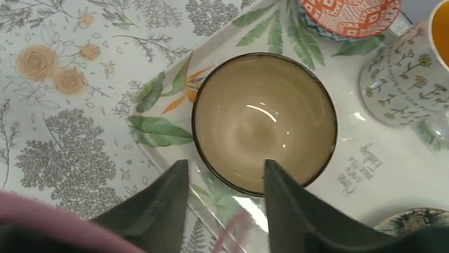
<question>Coming at the mug from the side opposite the gripper: is that from the left or right in the image?
Options: left | right</question>
<answer>right</answer>
<question>If the hand sits mid-frame, which side of it, left or right, has more room to spare because of the mug?
Options: left | right</question>
<answer>left</answer>
